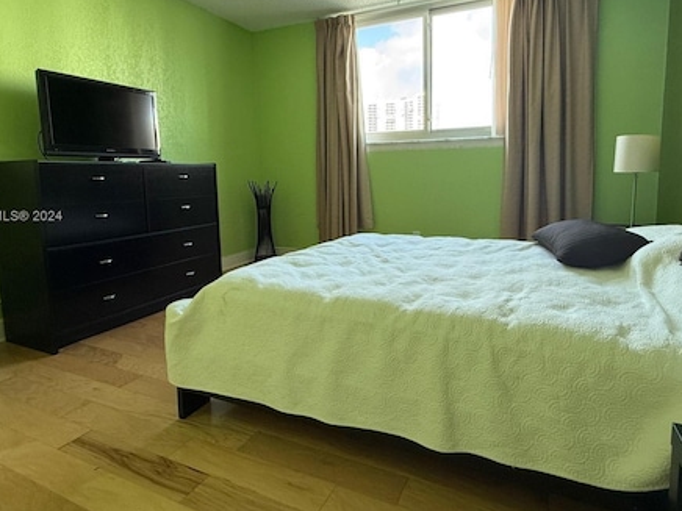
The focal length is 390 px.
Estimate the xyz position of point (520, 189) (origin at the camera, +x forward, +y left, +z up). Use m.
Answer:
(3.10, -1.48, 0.55)

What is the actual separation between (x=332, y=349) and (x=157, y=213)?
1.99 meters

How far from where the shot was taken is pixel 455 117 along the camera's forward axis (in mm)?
3340

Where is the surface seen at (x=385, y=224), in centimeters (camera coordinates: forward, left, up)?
(375, -45, 32)

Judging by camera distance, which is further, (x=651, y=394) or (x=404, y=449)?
(x=404, y=449)

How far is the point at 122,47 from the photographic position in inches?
113

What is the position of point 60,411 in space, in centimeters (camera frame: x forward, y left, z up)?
(170, 110, -60)

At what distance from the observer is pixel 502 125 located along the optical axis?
3113 millimetres

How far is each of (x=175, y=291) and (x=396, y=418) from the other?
223 centimetres

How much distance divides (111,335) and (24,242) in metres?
0.68

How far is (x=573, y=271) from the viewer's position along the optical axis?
151 cm

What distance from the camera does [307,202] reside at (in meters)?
4.08

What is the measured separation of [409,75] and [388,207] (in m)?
1.23

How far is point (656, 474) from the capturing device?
34.4 inches

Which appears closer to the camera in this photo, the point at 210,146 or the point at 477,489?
the point at 477,489

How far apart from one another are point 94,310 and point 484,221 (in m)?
2.89

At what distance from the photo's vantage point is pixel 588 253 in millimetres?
1503

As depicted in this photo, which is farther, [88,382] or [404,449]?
[88,382]

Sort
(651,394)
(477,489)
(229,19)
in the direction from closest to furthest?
(651,394)
(477,489)
(229,19)

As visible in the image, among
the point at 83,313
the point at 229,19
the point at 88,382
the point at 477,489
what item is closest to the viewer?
the point at 477,489

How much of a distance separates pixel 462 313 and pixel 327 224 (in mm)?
2866

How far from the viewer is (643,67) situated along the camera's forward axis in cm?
266

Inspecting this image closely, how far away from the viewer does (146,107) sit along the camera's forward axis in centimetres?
277
